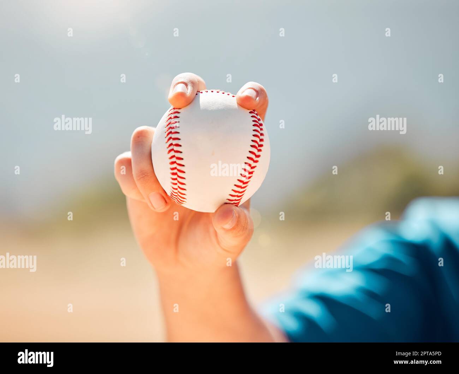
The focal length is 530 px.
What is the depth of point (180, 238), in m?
0.378
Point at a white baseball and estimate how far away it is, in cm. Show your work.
Location: (210, 152)
Edges: (160, 184), (261, 119)
Size in the image = sqrt((261 - 160)^2 + (184 - 119)^2) = 120 px
Real size ≈ 7.3 cm
Depth = focal length * real size / size in the image = 530 * 7.3 / 120 = 32.2 cm
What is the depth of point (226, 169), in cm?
32.4
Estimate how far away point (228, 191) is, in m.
0.326
